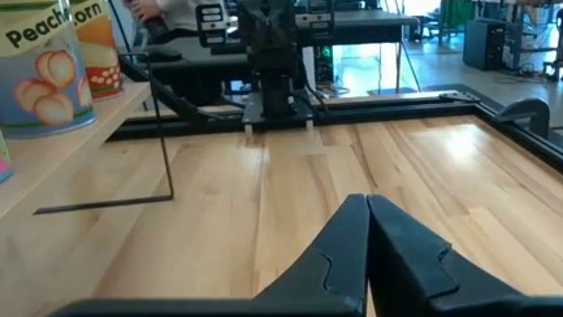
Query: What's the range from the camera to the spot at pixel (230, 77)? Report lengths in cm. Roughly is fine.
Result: 112 cm.
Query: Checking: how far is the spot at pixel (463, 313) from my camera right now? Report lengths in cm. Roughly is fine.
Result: Close to 5 cm.
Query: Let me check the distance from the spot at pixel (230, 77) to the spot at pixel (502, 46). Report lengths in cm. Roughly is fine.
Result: Roughly 471 cm in a straight line.
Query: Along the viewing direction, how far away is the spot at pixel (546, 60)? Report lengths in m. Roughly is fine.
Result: The camera is 4.36 m from the spot at pixel (546, 60).
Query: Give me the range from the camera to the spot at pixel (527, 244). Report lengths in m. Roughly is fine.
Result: The depth is 0.38 m.
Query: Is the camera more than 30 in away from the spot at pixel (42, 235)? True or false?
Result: false
